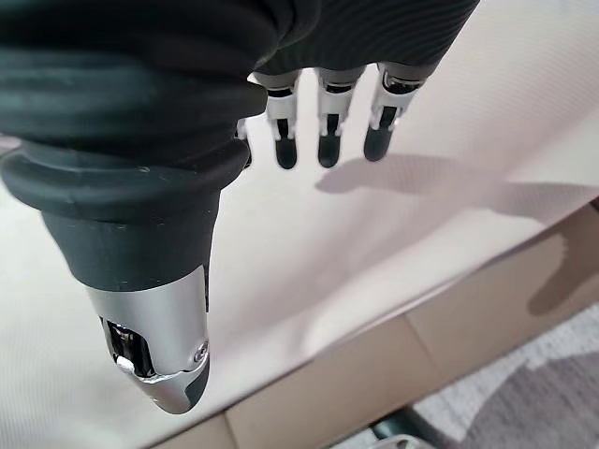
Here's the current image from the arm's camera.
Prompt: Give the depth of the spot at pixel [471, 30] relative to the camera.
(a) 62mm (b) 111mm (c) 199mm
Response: (c) 199mm

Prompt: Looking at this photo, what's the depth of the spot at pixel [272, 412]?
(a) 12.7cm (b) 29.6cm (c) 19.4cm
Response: (b) 29.6cm

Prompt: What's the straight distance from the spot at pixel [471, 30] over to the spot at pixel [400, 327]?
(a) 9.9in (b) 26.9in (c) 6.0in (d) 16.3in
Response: (a) 9.9in

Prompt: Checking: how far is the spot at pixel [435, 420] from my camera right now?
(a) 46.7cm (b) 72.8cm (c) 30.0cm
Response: (a) 46.7cm

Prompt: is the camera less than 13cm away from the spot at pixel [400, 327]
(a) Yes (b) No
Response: (b) No

